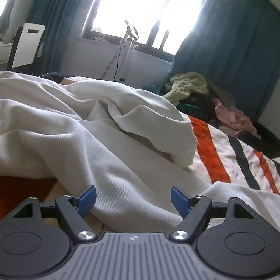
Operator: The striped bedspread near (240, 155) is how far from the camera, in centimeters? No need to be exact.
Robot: 60 cm
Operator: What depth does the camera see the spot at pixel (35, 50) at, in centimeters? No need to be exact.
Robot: 101 cm
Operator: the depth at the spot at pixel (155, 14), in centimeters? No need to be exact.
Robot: 144 cm
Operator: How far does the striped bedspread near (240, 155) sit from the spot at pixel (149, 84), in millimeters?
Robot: 1313 mm
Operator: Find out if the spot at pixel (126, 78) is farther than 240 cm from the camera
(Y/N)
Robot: N
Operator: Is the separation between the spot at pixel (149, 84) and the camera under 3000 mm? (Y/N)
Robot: Y
